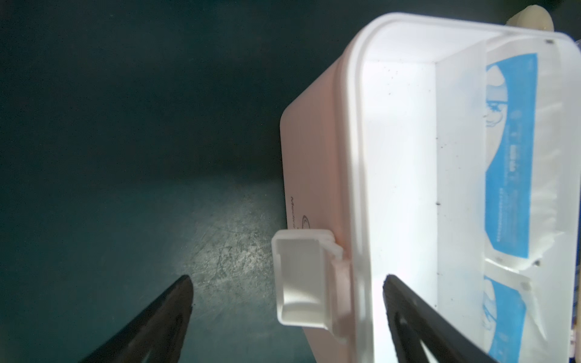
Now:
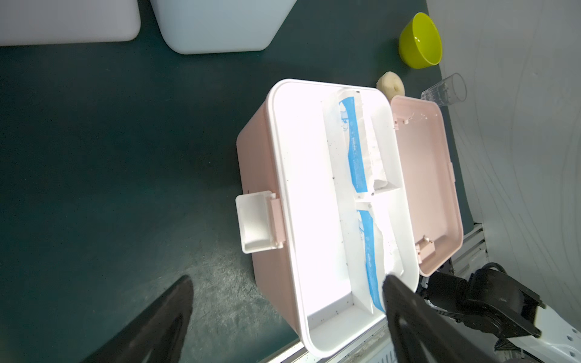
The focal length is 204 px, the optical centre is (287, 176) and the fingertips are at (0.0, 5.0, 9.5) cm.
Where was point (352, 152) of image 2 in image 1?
[502, 173]
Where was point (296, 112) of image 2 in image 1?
[391, 82]
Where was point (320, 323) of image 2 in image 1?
out of view
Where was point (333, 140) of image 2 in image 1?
[454, 139]
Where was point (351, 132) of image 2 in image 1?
[510, 132]
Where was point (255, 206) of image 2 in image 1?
[303, 254]
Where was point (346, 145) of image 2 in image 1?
[486, 156]
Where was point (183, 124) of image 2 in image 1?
[210, 96]
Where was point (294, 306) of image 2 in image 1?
out of view
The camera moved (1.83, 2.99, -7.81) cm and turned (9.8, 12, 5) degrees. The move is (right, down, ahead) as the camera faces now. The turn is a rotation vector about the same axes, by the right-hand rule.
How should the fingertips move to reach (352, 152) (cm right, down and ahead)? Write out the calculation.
Same point in image 1: (502, 173)
Lens distortion: small
Corrected for the turn = (502, 173) rotated by (-9.8, -12, -5) degrees = (428, 192)
Parallax in x = 428 - 352 = 76 px
Pixels from centre = 428 - 287 = 141 px
Depth = (focal length * move right - pixels from centre * move ahead) / parallax = (204 * 1.83 - 141 * (-7.81)) / 76 = (373.32 - (-1101.21)) / 76 = 1474.53 / 76 = 19.4 cm
Right of the camera ~ 6.2 cm
Down from the camera ~ -2.1 cm
Offset = (right, down, depth) - fingertips = (6.2, -2.1, 19.4) - (0.0, 5.0, 9.5) = (6.2, -7.1, 9.9) cm
Between the fingers? no
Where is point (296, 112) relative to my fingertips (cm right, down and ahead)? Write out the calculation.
Same point in image 1: (391, 82)
Lens distortion: small
Corrected for the turn = (391, 82) rotated by (-9.8, -12, -5) degrees = (331, 121)
Parallax in x = 331 - 296 = 35 px
Pixels from centre = 331 - 287 = 44 px
Depth = (focal length * move right - pixels from centre * move ahead) / parallax = (204 * 1.83 - 44 * (-7.81)) / 35 = (373.32 - (-343.64)) / 35 = 716.96 / 35 = 20.5 cm
Right of the camera ~ 0.9 cm
Down from the camera ~ -6.1 cm
Offset = (right, down, depth) - fingertips = (0.9, -6.1, 20.5) - (0.0, 5.0, 9.5) = (0.9, -11.1, 11.0) cm
Between the fingers? no
